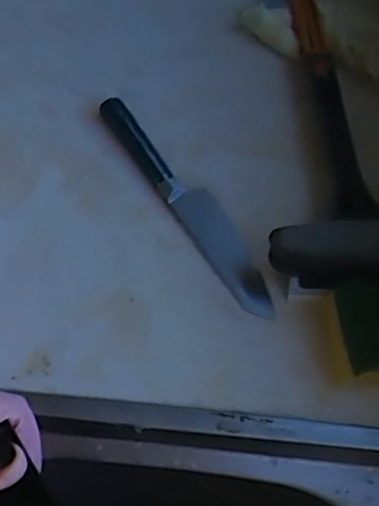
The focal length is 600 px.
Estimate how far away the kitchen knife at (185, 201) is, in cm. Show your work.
Edges: (113, 97), (275, 317)
Physical size across the line of sight: about 22.7 cm
Apparent size = sqrt((275 - 113)^2 + (317 - 97)^2) = 273 px
Depth = focal length * physical size / apparent size = 600 * 22.7 / 273 = 49.9 cm
